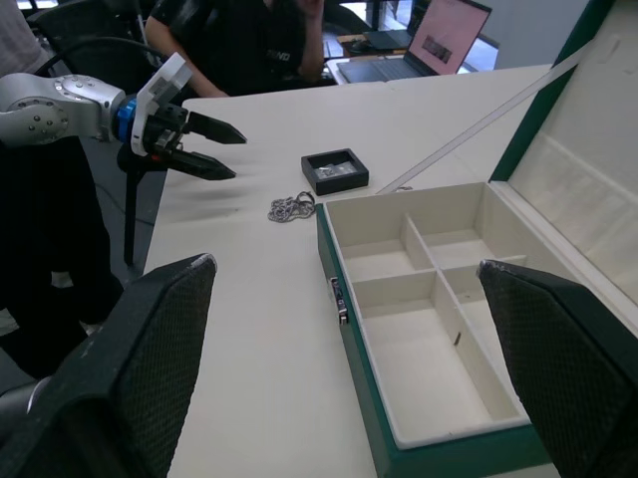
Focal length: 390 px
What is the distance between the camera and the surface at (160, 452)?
6.7 centimetres

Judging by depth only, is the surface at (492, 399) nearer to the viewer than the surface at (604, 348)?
No

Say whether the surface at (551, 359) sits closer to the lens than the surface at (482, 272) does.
Yes

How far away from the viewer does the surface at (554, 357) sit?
7.3 centimetres

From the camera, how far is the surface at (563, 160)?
31.8 centimetres

